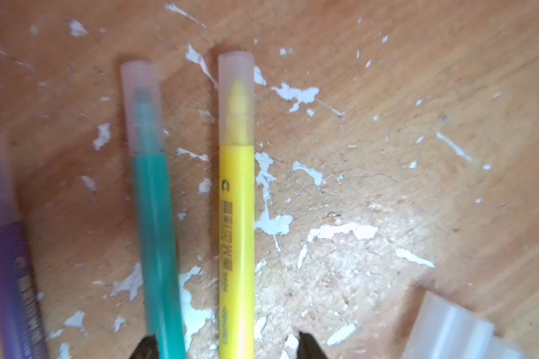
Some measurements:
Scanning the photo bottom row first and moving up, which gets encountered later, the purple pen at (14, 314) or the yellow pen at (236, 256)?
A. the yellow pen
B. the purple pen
A

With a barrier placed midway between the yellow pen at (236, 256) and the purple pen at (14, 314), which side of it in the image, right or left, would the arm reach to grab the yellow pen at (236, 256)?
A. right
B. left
A

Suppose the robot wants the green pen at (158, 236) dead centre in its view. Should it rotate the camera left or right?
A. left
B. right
A

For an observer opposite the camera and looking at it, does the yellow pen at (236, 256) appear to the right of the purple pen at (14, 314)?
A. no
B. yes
A

